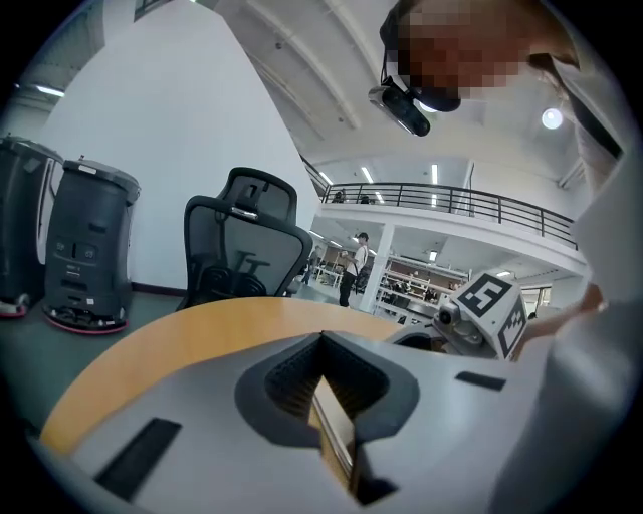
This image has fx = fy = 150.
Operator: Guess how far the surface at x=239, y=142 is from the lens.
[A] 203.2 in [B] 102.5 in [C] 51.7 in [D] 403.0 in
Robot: [C] 51.7 in
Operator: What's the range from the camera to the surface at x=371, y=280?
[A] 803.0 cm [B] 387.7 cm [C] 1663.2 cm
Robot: [B] 387.7 cm
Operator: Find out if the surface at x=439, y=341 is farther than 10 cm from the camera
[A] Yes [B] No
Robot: [A] Yes
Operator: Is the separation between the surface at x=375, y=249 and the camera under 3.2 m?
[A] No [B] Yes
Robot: [A] No
